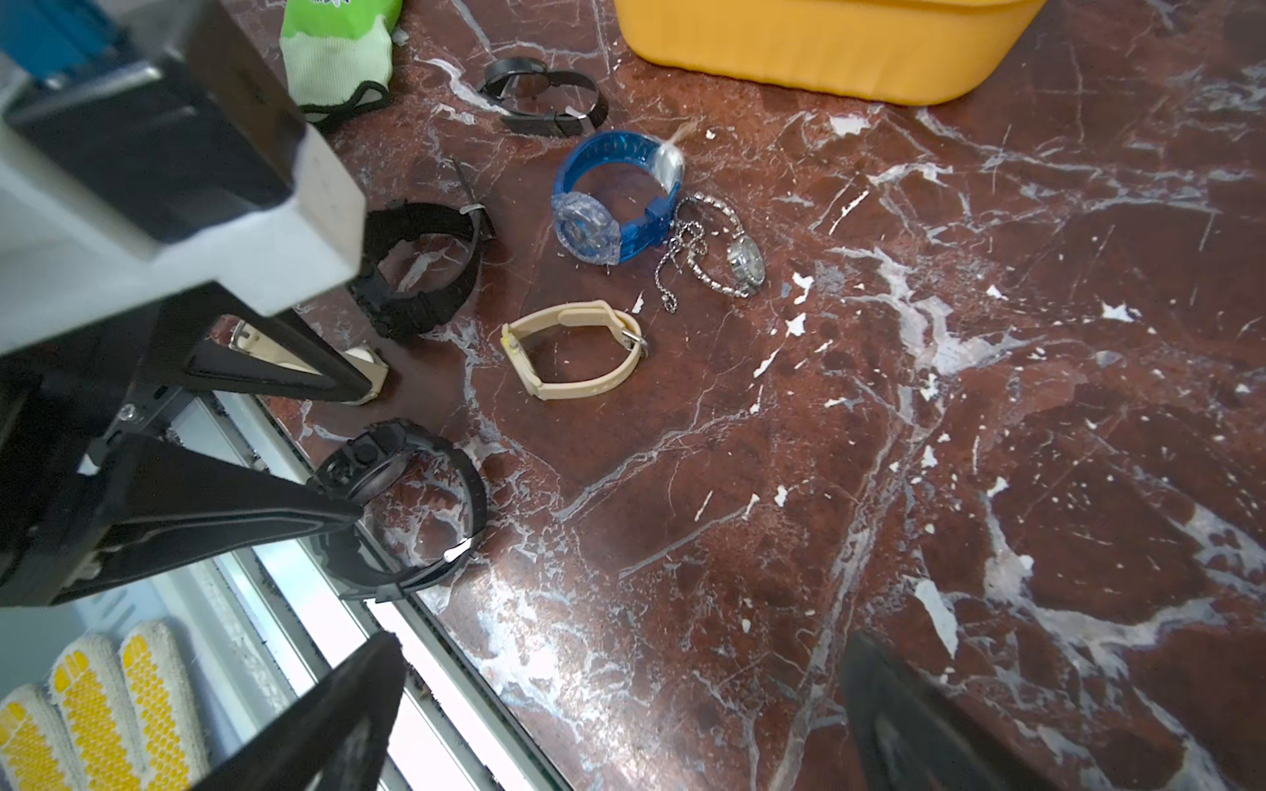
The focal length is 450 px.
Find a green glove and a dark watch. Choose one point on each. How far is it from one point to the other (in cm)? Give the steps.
Green glove: pixel (336, 34), depth ≈ 33.5 cm
Dark watch: pixel (551, 124), depth ≈ 27.4 cm
Difference in the image plane ≈ 19.7 cm
Depth difference = 33.5 - 27.4 = 6.1 cm
Total distance = sqrt(difference in the image plane^2 + depth difference^2) = sqrt(19.7^2 + 6.1^2) = 20.6 cm
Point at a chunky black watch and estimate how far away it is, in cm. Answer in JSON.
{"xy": [366, 465], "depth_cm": 19.0}
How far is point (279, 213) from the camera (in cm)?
8.8
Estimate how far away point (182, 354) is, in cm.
16.7
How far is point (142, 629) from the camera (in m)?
0.224
